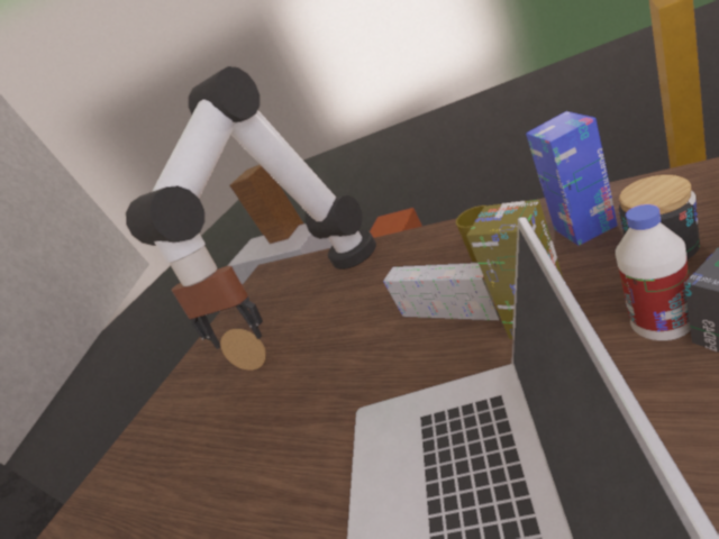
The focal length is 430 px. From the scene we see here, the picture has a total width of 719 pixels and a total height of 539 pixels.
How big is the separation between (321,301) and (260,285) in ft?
0.98

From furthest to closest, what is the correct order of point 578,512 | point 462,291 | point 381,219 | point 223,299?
point 381,219 → point 223,299 → point 462,291 → point 578,512

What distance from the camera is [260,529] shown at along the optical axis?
57.5 centimetres

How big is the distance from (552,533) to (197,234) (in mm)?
642

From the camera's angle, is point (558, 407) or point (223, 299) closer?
point (558, 407)

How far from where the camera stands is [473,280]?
25.35 inches

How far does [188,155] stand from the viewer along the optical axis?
74.5 centimetres

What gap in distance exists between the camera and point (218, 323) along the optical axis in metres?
1.13

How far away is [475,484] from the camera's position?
1.561 ft

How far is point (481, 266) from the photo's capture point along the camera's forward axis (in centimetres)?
56.7

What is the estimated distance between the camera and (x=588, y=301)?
62.3cm

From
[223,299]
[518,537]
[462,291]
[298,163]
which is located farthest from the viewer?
[298,163]

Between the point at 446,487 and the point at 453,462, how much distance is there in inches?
1.25

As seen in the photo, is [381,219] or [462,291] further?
[381,219]

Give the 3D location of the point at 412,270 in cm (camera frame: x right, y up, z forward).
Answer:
(9.1, -0.1, 73.8)

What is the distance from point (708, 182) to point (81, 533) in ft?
3.92

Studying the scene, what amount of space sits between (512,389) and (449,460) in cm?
12.2

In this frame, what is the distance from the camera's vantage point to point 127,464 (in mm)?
828

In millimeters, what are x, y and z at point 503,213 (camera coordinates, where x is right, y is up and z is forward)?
(182, 70, 544)

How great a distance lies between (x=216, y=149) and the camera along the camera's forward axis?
0.78 meters

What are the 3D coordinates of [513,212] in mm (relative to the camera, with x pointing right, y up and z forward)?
(191, 70, 535)

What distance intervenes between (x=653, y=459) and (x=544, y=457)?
0.26 metres

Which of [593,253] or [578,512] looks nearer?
[578,512]
